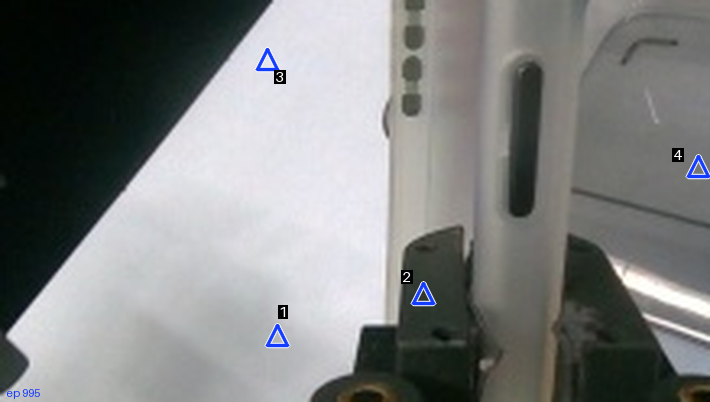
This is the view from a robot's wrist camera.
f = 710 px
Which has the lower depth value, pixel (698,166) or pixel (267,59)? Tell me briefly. Pixel (698,166), I think.
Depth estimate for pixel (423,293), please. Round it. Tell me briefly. Its depth is about 4 inches.
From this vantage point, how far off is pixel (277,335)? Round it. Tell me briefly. Approximately 15 inches.
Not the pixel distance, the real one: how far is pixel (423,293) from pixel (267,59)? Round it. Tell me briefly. roughly 18 inches
